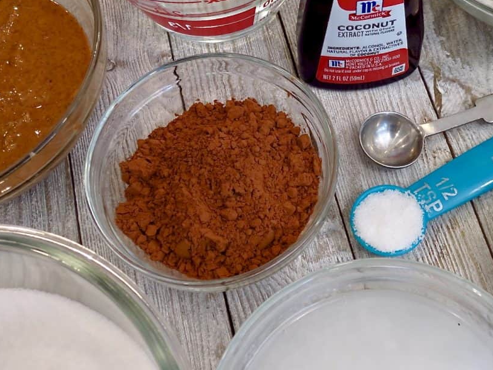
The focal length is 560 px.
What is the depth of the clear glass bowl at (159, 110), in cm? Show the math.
Opposite edges: (82, 172), (337, 172)
Actual size ~ 9.8 cm
Size in the image = 337 - 82 = 255 px
Distance = focal length * actual size / size in the image = 560 * 9.8 / 255 = 21.5 cm
